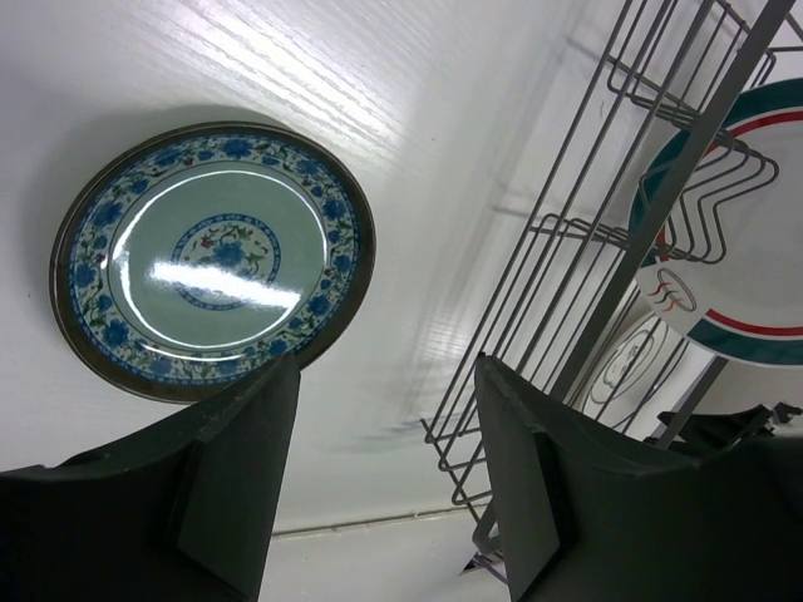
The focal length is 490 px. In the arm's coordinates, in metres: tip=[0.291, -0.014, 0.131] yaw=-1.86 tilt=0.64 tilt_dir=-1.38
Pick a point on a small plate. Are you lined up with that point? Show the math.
Small plate: pixel (213, 257)
Going straight down, the gripper lands at: (247, 218)
Gap right in the image ≈ -0.019 m
Gap up in the image ≈ -0.016 m
Image right, in the arm's axes = (cos(yaw), sin(yaw)) = (cos(-1.86), sin(-1.86)) = (-0.285, -0.958)
Image up, in the arm's axes = (-sin(yaw), cos(yaw)) = (0.958, -0.285)
Move = gap right · image right + gap up · image up = -0.019 · (-0.285, -0.958) + (-0.016) · (0.958, -0.285) = (-0.010, 0.023) m
Target = tip + move = (0.291, -0.014) + (-0.010, 0.023) = (0.281, 0.009) m
Distance to move = √((-0.010)² + 0.023²) = 0.025 m
Lined up (within 0.02 m)? 0.025 ≥ 0.02, so no
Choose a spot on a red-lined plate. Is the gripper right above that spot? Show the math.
Red-lined plate: pixel (742, 264)
Going straight down, the gripper lands at: (247, 218)
Gap right in the image ≈ 0.317 m
Gap up in the image ≈ -0.078 m
Image right, in the arm's axes = (cos(yaw), sin(yaw)) = (cos(-1.86), sin(-1.86)) = (-0.285, -0.958)
Image up, in the arm's axes = (-sin(yaw), cos(yaw)) = (0.958, -0.285)
Move = gap right · image right + gap up · image up = 0.317 · (-0.285, -0.958) + (-0.078) · (0.958, -0.285) = (-0.165, -0.281) m
Target = tip + move = (0.291, -0.014) + (-0.165, -0.281) = (0.126, -0.295) m
Distance to move = √((-0.165)² + (-0.281)²) = 0.326 m
Lined up (within 0.02 m)? 0.326 ≥ 0.02, so no
